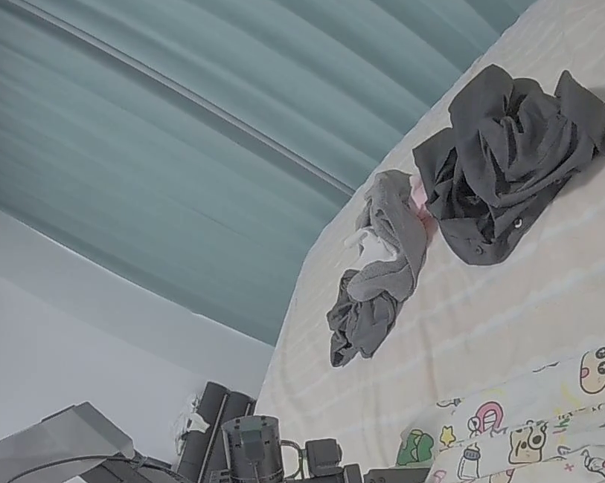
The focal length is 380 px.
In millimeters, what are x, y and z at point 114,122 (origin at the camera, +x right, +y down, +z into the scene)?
(-988, -621, 2036)

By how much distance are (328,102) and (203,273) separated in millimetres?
1480

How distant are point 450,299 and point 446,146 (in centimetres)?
25.3

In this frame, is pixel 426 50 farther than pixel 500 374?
Yes

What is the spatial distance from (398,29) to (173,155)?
49.33 inches

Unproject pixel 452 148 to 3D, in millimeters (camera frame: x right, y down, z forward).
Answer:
(220, -150, 565)

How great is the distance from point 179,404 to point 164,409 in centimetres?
11.8

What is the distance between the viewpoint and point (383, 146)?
5.585ft

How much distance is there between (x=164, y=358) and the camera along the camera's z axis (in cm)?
281.3

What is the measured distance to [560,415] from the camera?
22.7 centimetres

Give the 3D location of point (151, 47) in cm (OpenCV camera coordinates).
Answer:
(-70.6, -85.9, 172.7)

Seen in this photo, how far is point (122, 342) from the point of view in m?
2.754

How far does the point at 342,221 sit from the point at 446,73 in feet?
2.329

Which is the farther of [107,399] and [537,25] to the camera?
[107,399]

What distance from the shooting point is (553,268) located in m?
0.341

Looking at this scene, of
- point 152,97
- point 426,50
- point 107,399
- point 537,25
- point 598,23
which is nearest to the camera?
point 598,23

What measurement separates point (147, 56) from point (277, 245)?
1164 mm

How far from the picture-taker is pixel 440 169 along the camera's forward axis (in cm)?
55.8

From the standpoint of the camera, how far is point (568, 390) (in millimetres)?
239

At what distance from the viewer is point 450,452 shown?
29.7cm

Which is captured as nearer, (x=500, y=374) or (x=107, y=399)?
(x=500, y=374)

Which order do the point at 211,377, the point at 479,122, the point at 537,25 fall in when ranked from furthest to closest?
1. the point at 211,377
2. the point at 537,25
3. the point at 479,122

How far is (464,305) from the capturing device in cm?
46.5
